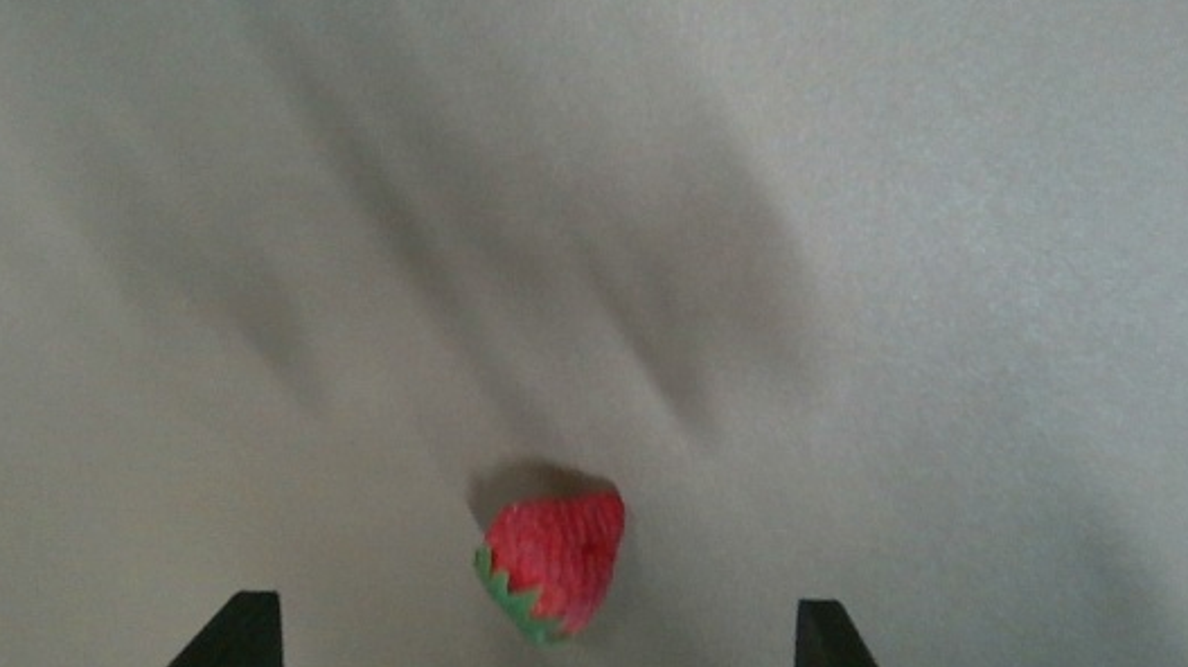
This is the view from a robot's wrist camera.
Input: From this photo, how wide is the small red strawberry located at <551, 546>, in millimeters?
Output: Somewhere near 31mm.
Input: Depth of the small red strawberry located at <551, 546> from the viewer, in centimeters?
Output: Looks like 19.4cm.
